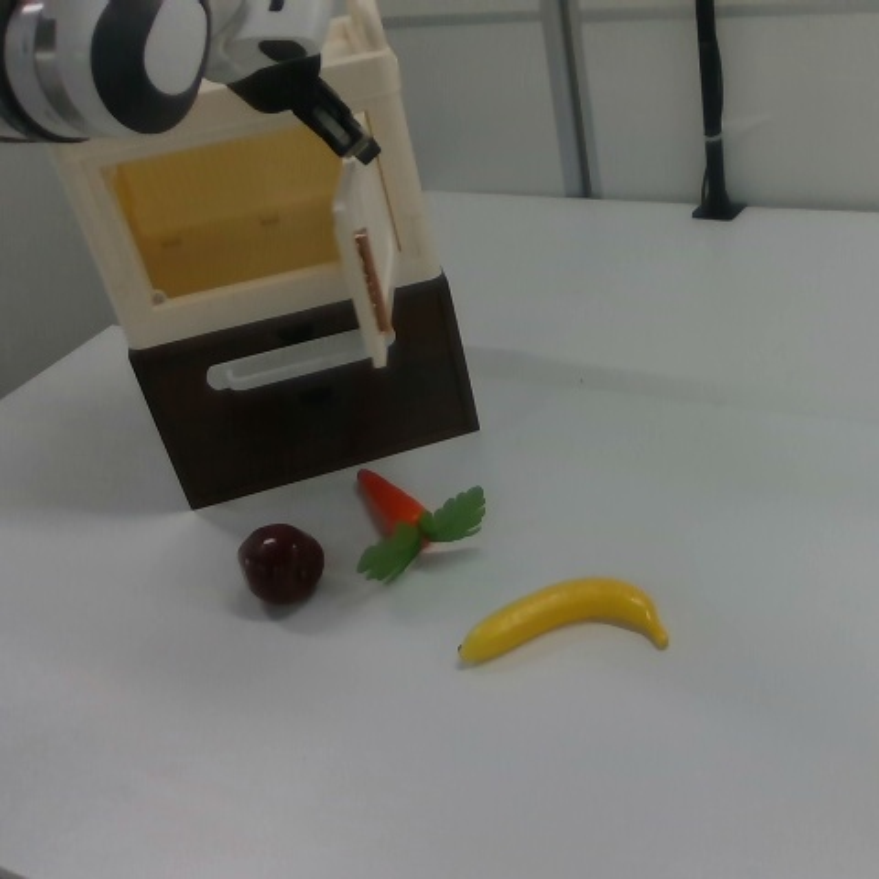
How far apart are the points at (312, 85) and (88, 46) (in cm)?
21.4
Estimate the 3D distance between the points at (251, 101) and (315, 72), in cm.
5.5
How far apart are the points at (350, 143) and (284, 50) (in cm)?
11.6
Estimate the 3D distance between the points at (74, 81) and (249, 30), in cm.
14.2
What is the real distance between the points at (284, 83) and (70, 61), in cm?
19.1
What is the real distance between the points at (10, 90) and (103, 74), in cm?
8.0
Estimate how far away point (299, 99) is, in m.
0.880
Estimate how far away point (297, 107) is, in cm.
88.5
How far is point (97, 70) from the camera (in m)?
0.694
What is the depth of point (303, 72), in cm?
86.8
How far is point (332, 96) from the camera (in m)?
0.920
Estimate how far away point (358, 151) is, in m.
0.986
